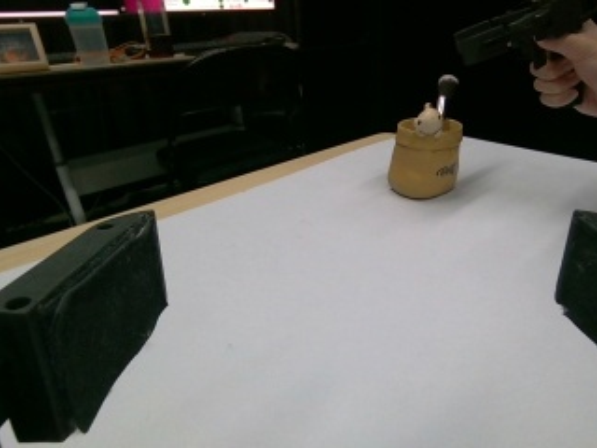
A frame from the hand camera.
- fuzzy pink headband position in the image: Not in view.
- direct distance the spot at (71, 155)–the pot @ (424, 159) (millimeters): 1748
